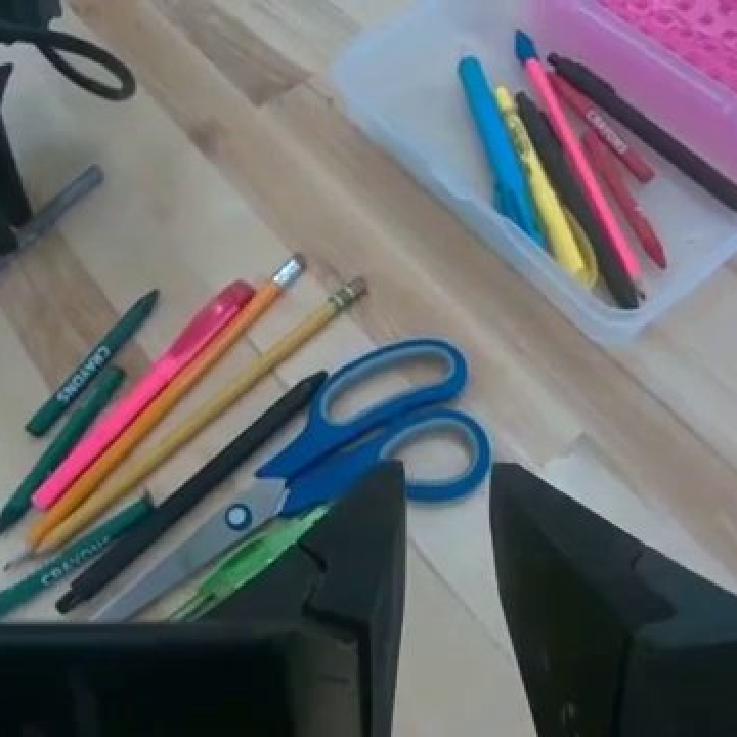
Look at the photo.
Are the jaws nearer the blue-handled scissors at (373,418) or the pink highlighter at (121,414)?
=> The blue-handled scissors
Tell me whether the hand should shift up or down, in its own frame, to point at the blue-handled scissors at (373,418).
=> Down
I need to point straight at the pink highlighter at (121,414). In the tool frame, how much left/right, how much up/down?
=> Left 5.1 inches, down 2.6 inches
